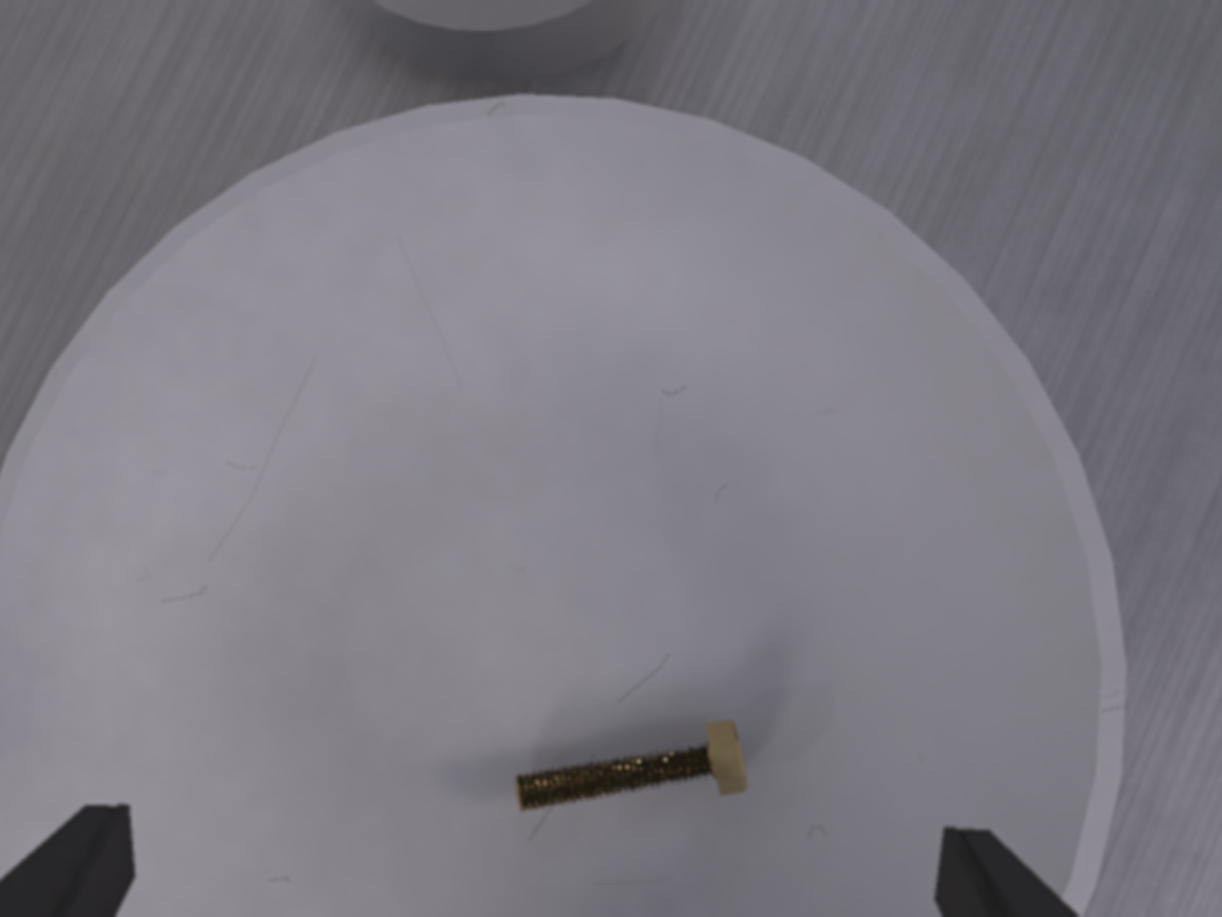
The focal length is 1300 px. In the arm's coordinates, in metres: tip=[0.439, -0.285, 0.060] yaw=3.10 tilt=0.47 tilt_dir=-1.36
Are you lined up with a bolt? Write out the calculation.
Bolt: pixel (638, 772)
Going straight down, the gripper lands at: (604, 768)
Gap right in the image ≈ 0.005 m
Gap up in the image ≈ -0.001 m
Image right, in the arm's axes = (cos(yaw), sin(yaw)) = (cos(3.10), sin(3.10)) = (-0.999, 0.042)
Image up, in the arm's axes = (-sin(yaw), cos(yaw)) = (-0.042, -0.999)
Move = gap right * image right + gap up * image up = 0.005 * (-0.999, 0.042) + (-0.001) * (-0.042, -0.999) = (-0.005, 0.001) m
New position = tip + move = (0.439, -0.285) + (-0.005, 0.001) = (0.434, -0.284) m
Length of the move = sqrt((-0.005)^2 + 0.001^2) = 0.005 m
Lined up (within 0.02 m)? 0.005 < 0.02, so yes
